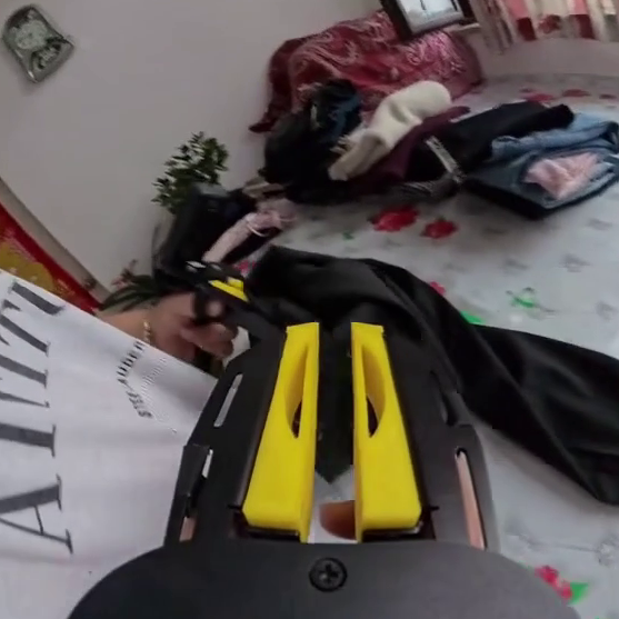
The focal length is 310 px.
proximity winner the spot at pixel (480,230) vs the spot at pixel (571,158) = The spot at pixel (571,158)
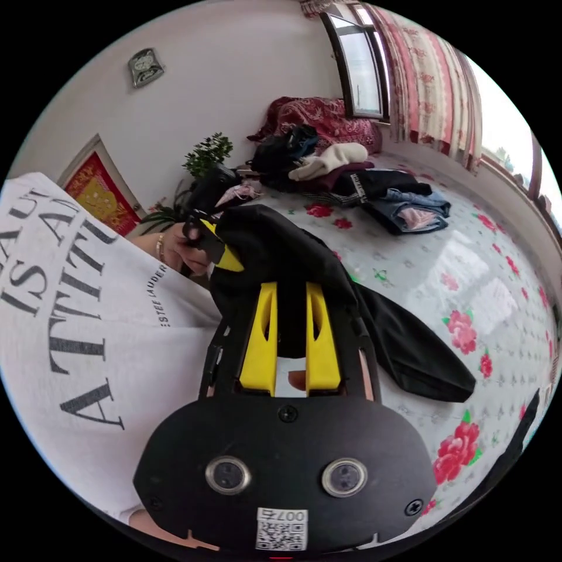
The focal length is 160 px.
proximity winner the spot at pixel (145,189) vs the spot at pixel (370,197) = The spot at pixel (370,197)
